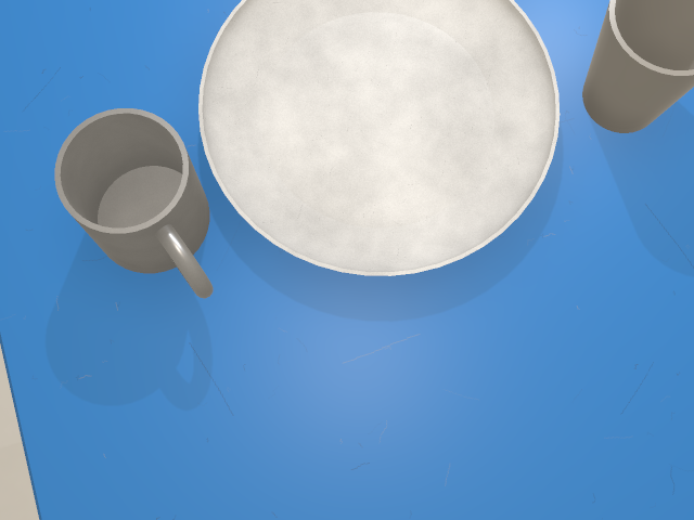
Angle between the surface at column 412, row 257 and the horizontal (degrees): 33°
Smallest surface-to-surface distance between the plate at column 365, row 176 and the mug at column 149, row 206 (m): 0.009m
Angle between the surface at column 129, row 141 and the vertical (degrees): 0°
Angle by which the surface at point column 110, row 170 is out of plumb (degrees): 0°
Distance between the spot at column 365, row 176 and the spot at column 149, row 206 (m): 0.130m
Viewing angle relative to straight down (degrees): 15°
